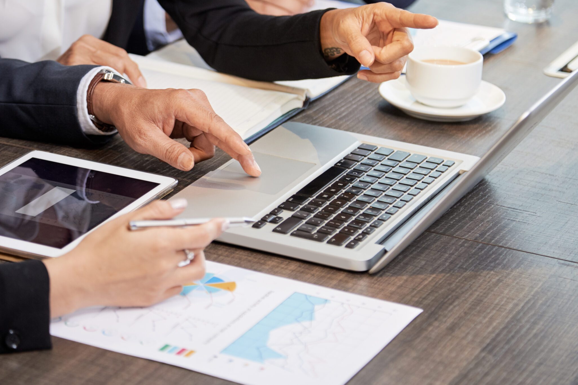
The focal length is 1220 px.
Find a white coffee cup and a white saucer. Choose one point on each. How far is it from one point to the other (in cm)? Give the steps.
White coffee cup: at (444, 76), depth ~ 146.0 cm
White saucer: at (440, 114), depth ~ 146.9 cm
Offset in the image plane ~ 4.6 cm
Depth offset = 146.9 - 146.0 = 0.9 cm
Straight-line distance = sqrt(offset in the image plane**2 + depth offset**2) = sqrt(4.6**2 + 0.9**2) = 4.7 cm
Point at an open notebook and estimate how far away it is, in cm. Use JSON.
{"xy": [236, 92], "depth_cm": 158.7}
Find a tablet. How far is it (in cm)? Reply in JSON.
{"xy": [45, 203], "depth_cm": 127.3}
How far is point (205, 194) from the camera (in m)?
1.292
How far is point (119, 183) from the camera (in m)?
1.316
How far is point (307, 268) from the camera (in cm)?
118.1
